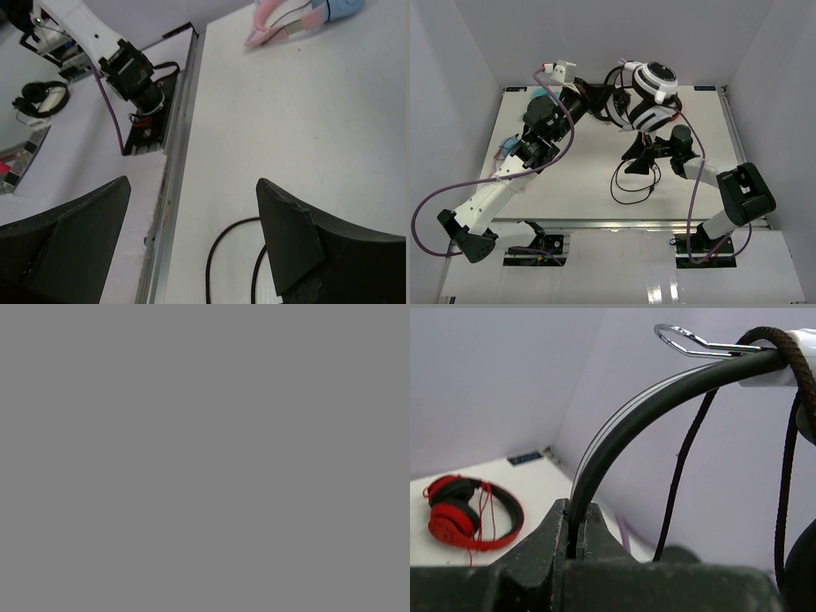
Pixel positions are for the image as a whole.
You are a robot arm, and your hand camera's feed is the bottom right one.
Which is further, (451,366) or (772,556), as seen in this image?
(772,556)

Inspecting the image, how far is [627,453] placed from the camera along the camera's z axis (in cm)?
87.9

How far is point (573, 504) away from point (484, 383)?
64.9 cm

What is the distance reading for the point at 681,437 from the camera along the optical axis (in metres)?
0.784

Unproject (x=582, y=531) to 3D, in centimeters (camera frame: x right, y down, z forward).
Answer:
(-0.9, 2.2, 10.6)

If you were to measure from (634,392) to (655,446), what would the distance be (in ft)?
0.458

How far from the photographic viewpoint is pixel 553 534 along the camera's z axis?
102 millimetres

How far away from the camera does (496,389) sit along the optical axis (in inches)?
28.78

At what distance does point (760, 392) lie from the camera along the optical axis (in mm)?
671

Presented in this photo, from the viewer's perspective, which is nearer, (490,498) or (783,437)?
(783,437)

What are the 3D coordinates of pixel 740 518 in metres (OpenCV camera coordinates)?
(0.269, 0.124, 0.746)

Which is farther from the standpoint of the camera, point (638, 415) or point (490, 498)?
point (490, 498)

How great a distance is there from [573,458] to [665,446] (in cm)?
30.0

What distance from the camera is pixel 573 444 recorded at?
981mm

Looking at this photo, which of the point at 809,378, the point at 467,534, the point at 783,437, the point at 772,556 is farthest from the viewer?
the point at 772,556

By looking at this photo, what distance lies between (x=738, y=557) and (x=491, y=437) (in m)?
0.626

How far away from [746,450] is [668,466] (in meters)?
0.181

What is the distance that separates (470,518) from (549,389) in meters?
0.393

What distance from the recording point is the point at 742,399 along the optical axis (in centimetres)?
69.1

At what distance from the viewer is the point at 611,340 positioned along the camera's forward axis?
2.739 feet

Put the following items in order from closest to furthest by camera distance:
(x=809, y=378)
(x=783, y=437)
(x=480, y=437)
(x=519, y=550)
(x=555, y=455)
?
1. (x=519, y=550)
2. (x=809, y=378)
3. (x=783, y=437)
4. (x=480, y=437)
5. (x=555, y=455)

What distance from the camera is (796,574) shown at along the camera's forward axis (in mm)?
171

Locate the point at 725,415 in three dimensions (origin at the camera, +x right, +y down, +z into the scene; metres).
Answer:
(0.226, -0.090, 0.717)
